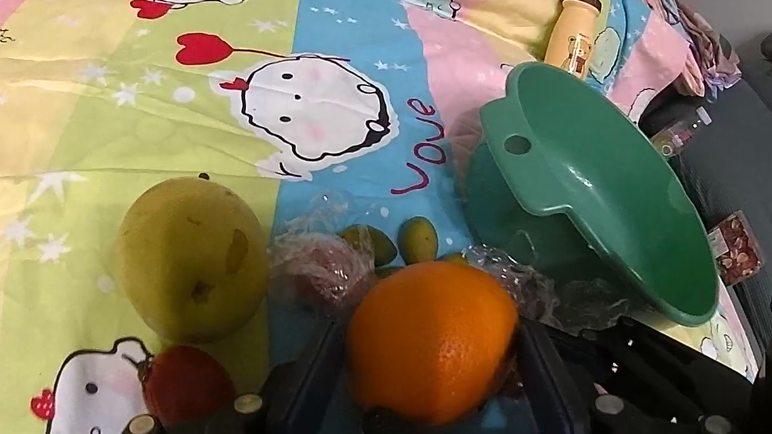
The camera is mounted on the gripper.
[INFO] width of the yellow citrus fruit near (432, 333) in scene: 4.9 cm
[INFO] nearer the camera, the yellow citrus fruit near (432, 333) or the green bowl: the yellow citrus fruit
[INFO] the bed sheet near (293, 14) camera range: 27.0 cm
